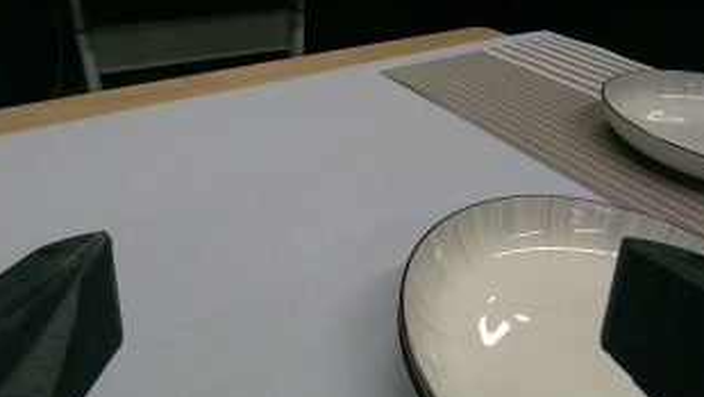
(1) Give the 3D distance separating the point at (312, 30) and the point at (450, 368). Use centimetres. Digits only.
Solution: 179.4
(2) Farther one, the point at (577, 159) or the point at (564, 91)?
Solution: point at (564, 91)
(3) The point at (312, 30) and the point at (450, 368): which is further from the camera?
Solution: point at (312, 30)
(4) For this image, is the camera closer to the point at (555, 343) or not, when compared with the point at (630, 96)?
Solution: yes
(5) What's the range from the camera to the point at (207, 277) (centimetres)? Digits only.
Solution: 25.5
(6) If you measured straight from the point at (577, 159) to the point at (564, 91) with a ruler, what would you get (centimetres)? Digits only.
Solution: 13.8
(7) In the actual world, the point at (207, 277) is how far from the point at (630, 96) (centimetres)? Digits only.
Solution: 41.8
